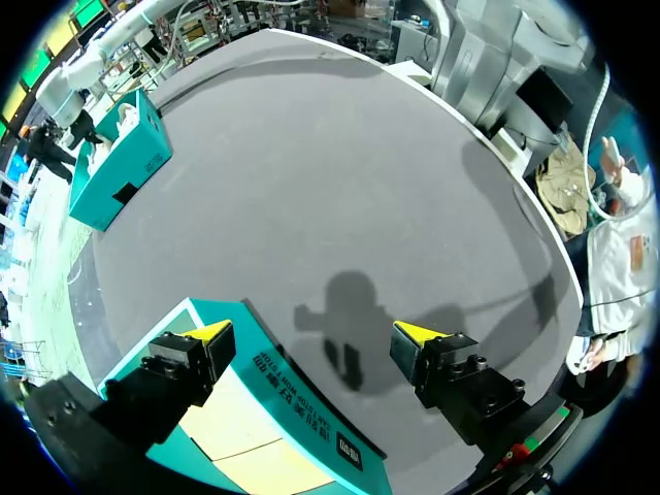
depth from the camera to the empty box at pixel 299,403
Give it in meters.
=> About 0.209 m.
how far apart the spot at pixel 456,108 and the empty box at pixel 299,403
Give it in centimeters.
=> About 95.4 cm.
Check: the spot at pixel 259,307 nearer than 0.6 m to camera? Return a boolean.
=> True
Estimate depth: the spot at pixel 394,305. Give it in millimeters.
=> About 301 mm.
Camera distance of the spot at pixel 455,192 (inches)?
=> About 13.6 in.
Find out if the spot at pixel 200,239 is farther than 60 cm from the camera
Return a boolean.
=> False
